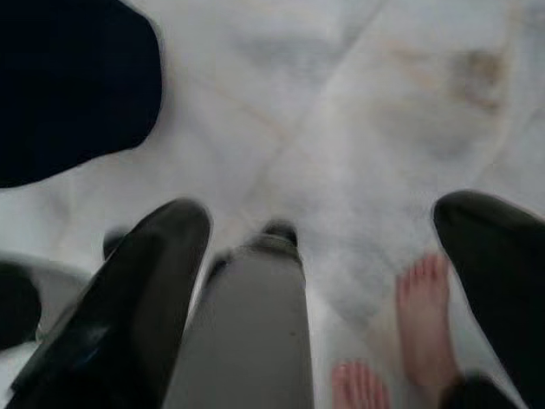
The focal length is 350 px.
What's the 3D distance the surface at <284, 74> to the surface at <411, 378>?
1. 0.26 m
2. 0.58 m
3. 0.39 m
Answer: 2
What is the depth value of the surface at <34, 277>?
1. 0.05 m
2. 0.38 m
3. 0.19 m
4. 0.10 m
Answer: 2
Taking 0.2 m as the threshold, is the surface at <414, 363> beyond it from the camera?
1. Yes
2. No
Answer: 1
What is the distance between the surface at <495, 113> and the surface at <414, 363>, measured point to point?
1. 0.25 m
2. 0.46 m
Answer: 2
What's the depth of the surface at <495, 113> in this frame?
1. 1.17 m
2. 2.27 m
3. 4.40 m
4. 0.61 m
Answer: 4
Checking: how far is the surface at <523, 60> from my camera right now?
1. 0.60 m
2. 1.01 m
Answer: 1
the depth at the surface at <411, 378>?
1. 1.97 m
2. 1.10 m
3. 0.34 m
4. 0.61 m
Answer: 4
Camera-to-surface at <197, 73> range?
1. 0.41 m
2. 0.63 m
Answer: 2
